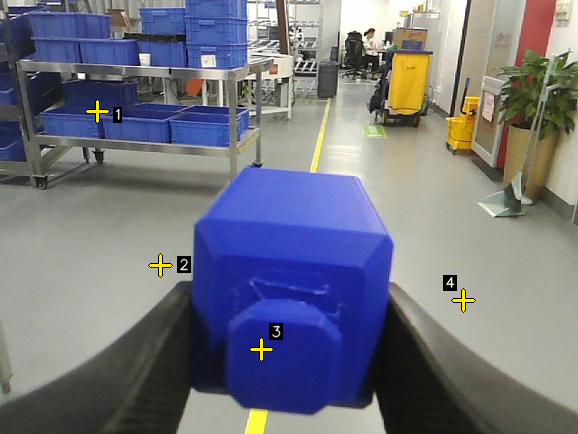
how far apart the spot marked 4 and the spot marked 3 2.13 meters
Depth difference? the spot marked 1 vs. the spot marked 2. 1.07 meters
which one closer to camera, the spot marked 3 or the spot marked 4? the spot marked 3
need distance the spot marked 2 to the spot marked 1 1.64 meters
